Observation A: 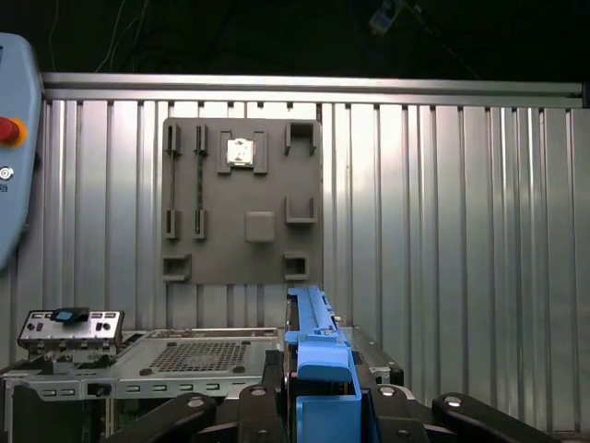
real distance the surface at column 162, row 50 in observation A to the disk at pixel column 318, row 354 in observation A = 146 cm
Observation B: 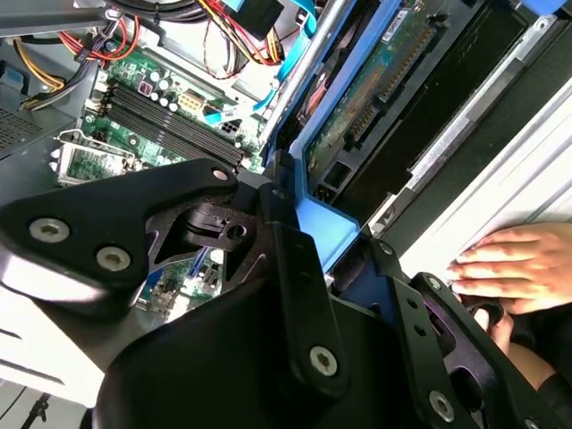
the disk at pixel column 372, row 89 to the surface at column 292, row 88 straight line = 7 cm
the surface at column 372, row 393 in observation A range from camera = 11 cm
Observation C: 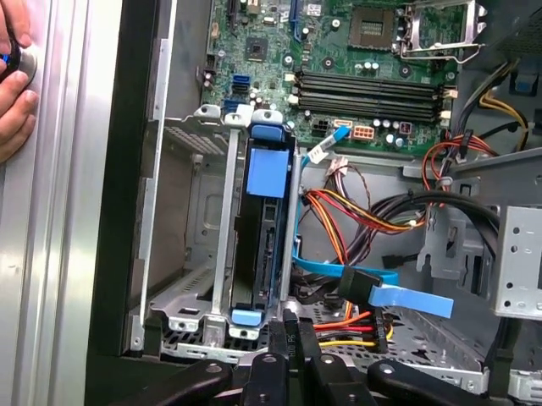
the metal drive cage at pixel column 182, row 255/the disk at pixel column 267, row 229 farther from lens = the metal drive cage
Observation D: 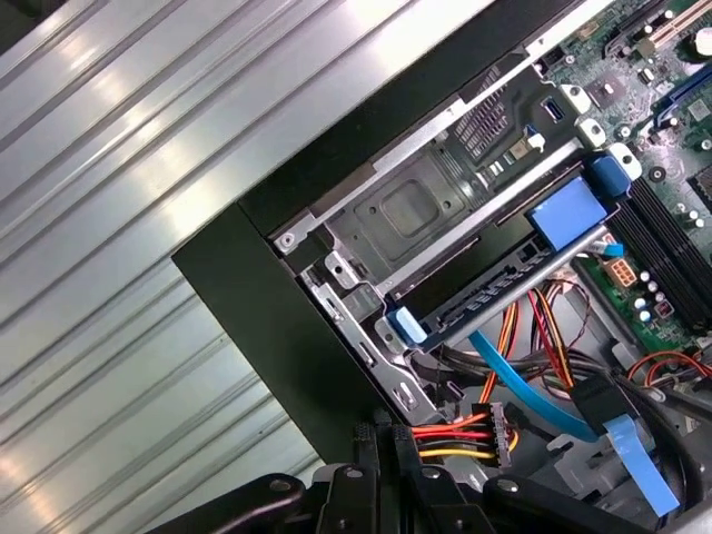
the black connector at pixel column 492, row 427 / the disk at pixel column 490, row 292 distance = 6 cm
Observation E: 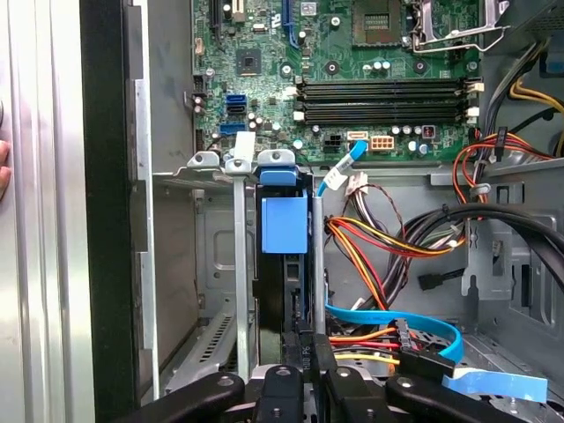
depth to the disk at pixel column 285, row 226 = 16 cm
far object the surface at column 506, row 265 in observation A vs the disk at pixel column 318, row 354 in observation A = the surface at column 506, row 265 in observation A
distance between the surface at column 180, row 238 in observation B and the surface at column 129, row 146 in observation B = 28 cm
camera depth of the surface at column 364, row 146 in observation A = 50 cm
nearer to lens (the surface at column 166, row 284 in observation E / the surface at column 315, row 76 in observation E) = the surface at column 166, row 284 in observation E
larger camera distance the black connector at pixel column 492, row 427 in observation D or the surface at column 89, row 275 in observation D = the surface at column 89, row 275 in observation D
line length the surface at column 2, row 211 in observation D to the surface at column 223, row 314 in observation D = 31 cm
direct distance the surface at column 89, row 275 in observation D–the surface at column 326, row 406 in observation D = 29 cm
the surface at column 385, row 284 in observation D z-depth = 19 cm
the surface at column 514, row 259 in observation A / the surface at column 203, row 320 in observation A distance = 44 cm
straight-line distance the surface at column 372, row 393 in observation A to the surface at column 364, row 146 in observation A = 43 cm
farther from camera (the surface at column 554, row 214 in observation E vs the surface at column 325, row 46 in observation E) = the surface at column 325, row 46 in observation E
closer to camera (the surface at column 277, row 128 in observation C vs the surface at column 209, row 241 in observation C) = the surface at column 277, row 128 in observation C
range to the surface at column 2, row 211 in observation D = 36 cm
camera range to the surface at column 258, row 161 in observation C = 19 cm
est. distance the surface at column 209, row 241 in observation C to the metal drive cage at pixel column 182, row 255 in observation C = 3 cm
